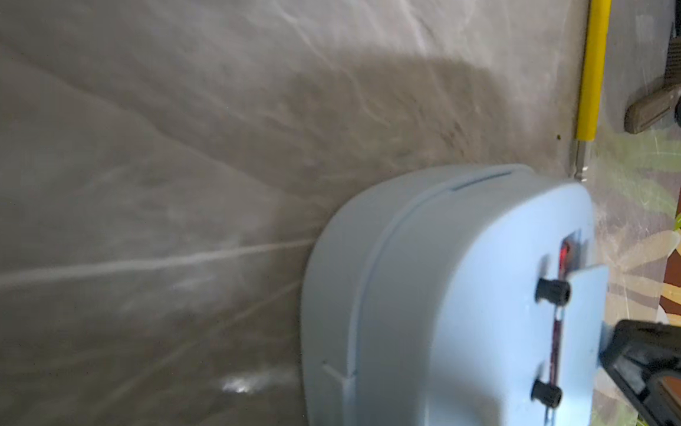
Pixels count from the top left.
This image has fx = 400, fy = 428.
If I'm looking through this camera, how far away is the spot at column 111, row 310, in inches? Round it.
3 inches
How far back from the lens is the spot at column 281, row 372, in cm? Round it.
10 centimetres
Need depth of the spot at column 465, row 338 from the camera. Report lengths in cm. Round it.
7 centimetres
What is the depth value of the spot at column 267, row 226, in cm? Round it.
9 centimetres
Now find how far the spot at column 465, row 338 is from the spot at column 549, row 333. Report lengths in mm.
41 millimetres
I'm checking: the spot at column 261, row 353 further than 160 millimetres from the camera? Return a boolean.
false
